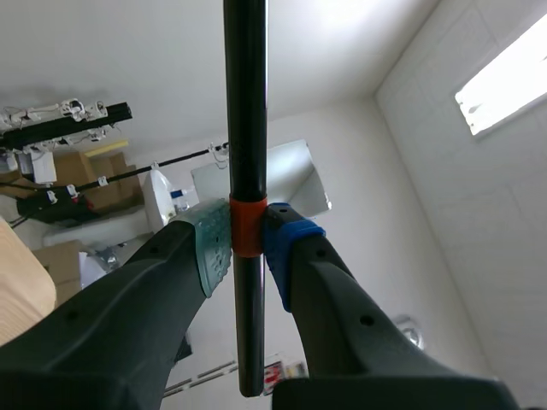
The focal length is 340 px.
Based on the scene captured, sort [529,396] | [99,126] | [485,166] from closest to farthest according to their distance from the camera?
[99,126], [485,166], [529,396]

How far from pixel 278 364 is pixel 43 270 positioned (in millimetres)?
2200

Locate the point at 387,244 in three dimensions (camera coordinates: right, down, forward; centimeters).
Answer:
(86.7, 33.2, 266.6)

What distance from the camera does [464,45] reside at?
182.5 centimetres

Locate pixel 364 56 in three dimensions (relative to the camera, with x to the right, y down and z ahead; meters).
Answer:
(0.572, -0.980, 2.222)

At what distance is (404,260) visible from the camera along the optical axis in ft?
8.71

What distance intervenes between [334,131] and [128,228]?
175.5cm

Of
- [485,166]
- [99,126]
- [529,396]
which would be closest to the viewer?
[99,126]

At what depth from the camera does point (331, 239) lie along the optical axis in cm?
262.8

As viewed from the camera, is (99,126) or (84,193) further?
(84,193)

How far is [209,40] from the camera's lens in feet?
5.21

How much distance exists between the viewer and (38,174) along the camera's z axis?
1.82 meters

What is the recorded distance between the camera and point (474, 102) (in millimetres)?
1873

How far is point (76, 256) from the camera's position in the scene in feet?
6.05

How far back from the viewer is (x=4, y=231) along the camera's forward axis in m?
0.46

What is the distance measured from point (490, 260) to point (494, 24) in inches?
55.61

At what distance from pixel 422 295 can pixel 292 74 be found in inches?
76.10

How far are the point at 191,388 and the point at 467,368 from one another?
206.2cm

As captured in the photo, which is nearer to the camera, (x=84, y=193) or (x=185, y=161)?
(x=84, y=193)

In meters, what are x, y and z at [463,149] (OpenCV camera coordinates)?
(1.162, -0.341, 2.085)

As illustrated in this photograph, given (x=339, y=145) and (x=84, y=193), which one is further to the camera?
(x=339, y=145)

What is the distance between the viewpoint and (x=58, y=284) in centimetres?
175.9

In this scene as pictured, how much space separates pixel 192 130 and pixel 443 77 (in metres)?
1.70
